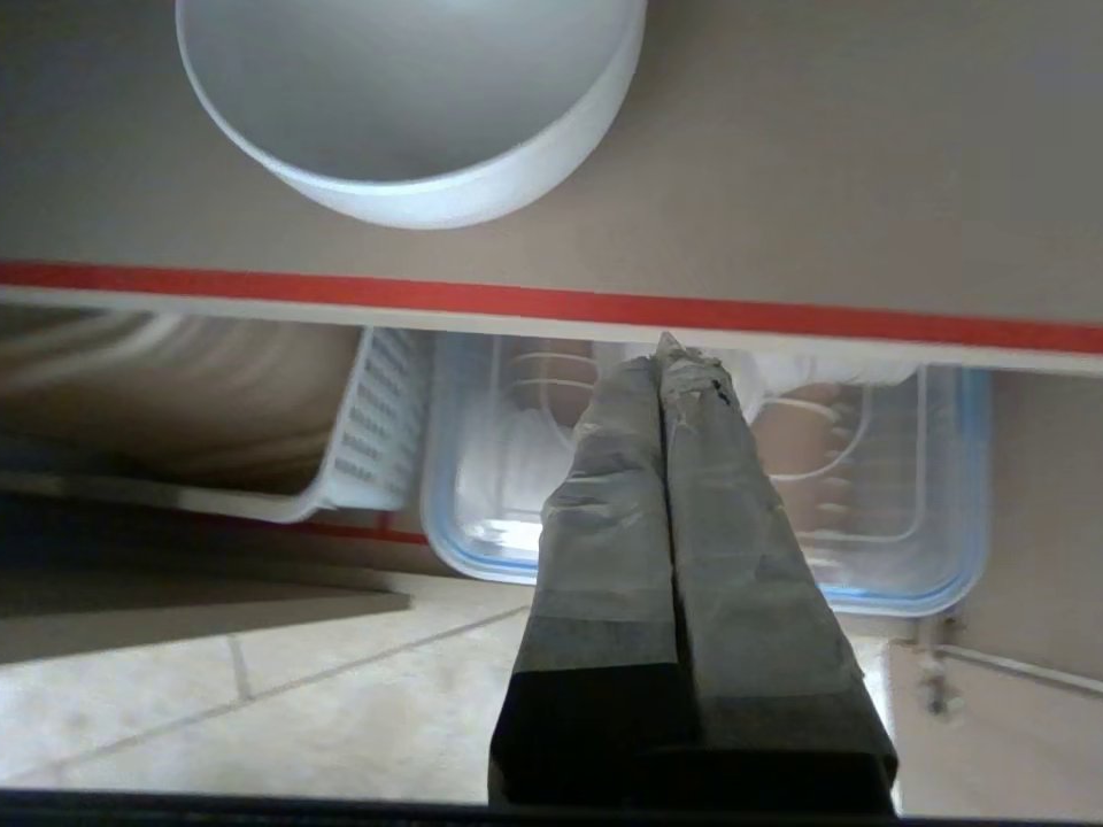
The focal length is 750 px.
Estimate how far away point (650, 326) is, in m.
0.22
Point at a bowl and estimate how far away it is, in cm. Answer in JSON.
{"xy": [409, 103], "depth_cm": 22.6}
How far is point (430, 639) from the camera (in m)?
0.69
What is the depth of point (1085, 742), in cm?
32.6
